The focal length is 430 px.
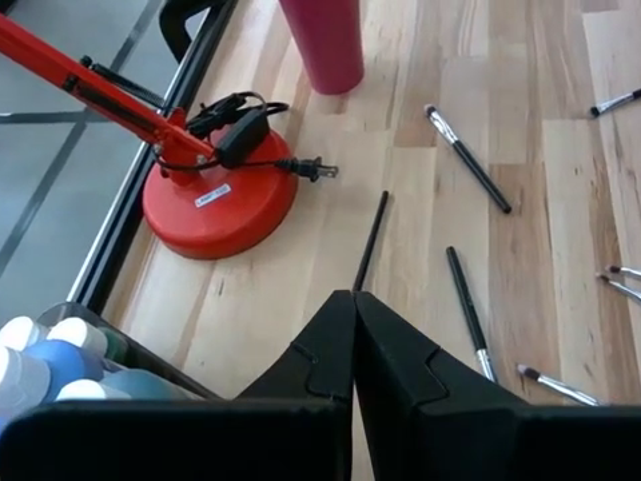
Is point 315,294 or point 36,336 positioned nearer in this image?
point 36,336

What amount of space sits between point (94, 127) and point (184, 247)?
185.9 cm

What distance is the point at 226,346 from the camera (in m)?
0.34

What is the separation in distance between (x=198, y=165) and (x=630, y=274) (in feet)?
1.09

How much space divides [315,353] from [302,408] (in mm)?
38

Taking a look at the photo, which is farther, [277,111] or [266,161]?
[277,111]

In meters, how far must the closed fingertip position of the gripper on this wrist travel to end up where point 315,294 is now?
0.23

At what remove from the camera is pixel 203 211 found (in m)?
0.37

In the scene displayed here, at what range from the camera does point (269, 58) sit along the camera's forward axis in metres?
0.51

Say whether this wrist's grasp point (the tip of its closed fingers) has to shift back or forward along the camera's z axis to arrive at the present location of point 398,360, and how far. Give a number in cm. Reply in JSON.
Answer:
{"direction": "back", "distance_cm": 3.9}

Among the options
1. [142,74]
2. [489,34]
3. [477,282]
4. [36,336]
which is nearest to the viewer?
[36,336]

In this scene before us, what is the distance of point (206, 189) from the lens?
385 mm

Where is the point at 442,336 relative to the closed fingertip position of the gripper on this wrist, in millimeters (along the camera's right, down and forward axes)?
(77, 47, 195)

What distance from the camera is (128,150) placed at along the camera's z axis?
1.78 m

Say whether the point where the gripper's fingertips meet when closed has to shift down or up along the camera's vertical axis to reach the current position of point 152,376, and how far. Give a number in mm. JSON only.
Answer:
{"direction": "down", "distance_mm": 38}

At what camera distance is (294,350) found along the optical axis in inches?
2.91

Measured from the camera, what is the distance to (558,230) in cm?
32.5

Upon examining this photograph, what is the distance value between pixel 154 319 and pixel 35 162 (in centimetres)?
193.9

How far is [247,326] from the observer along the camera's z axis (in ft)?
1.12

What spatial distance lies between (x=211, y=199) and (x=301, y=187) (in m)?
0.08

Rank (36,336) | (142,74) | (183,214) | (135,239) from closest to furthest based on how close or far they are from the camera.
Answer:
(36,336) < (183,214) < (135,239) < (142,74)

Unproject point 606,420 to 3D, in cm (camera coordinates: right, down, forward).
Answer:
(2.3, 1.4, 3.5)

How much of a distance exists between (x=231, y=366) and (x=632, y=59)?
1.439 feet

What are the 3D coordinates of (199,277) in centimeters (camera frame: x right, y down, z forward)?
(-10.5, 3.2, 37.4)

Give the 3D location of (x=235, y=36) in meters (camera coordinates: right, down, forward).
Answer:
(-0.108, -0.258, 0.546)

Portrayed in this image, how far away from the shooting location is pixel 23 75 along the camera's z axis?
90.03 inches

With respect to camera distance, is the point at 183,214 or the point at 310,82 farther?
the point at 310,82
